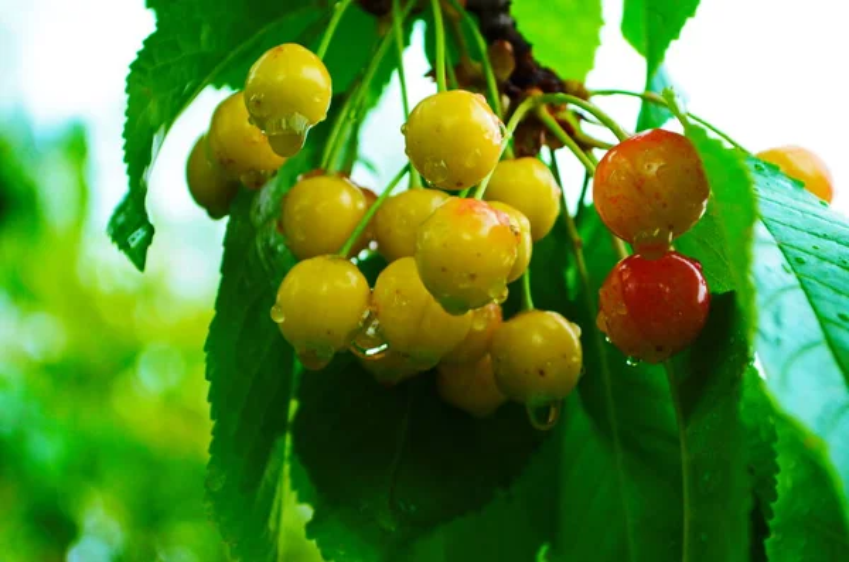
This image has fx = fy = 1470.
**At what distance from the camera does the green leaf at 253,367 appear? Report lengths in centimeters. Roughly is fine.**
Approx. 31 centimeters

**Estimate how far from the lens the red cherry at 654,306 is. Report lengths in centimeters. Roughly is fine.**
Approx. 25 centimeters

**Depth estimate for the orange-blushed cherry at 651,190, please. Report lengths in centimeters. Roughly is fine.**
Approx. 24 centimeters

**Which lies at the greater depth: the surface at 522,64 or the surface at 443,252?**
The surface at 522,64

